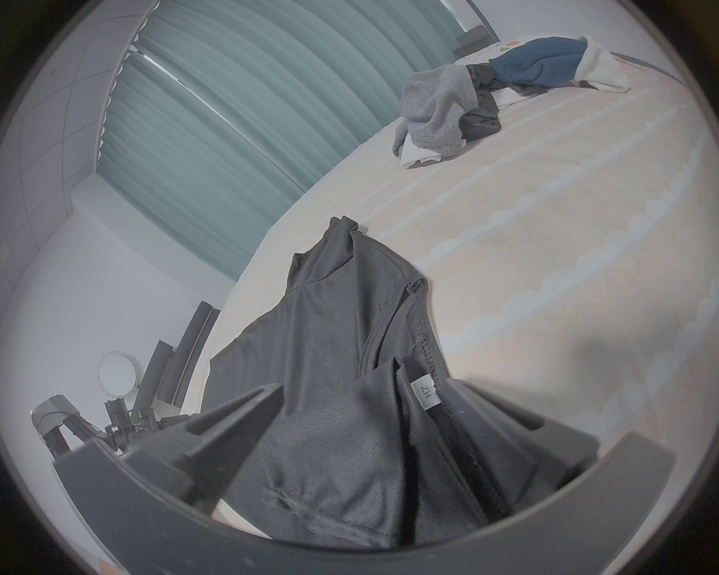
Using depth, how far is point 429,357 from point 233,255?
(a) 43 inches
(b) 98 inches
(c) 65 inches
(b) 98 inches
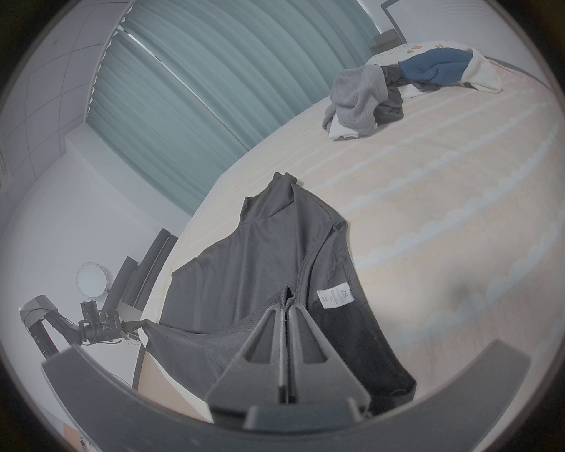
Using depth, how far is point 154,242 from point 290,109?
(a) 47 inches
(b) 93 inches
(b) 93 inches
